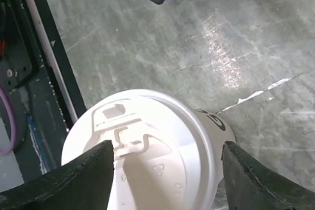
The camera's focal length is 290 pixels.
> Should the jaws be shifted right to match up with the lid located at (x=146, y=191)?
No
